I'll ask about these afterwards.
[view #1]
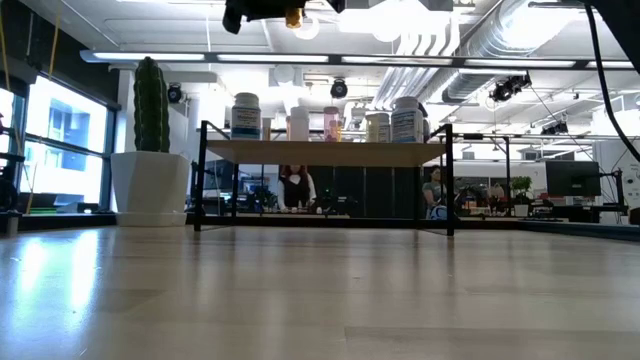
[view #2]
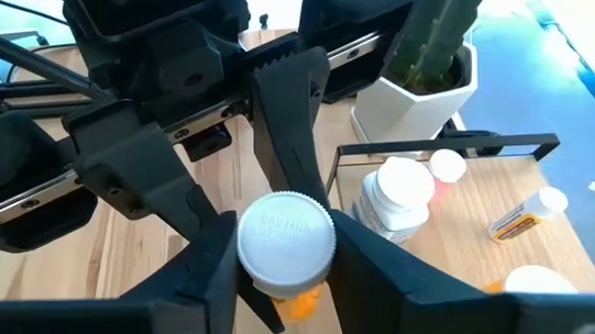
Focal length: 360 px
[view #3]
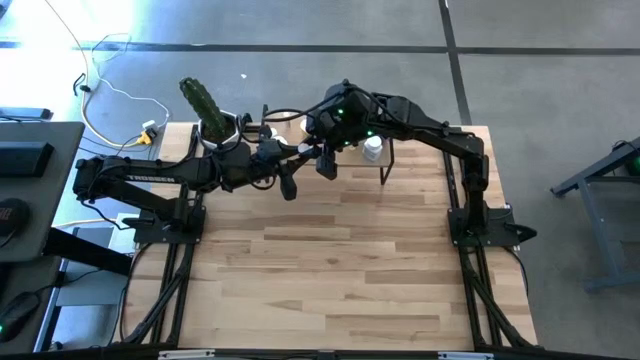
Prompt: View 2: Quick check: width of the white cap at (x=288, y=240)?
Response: About 1.0 inches

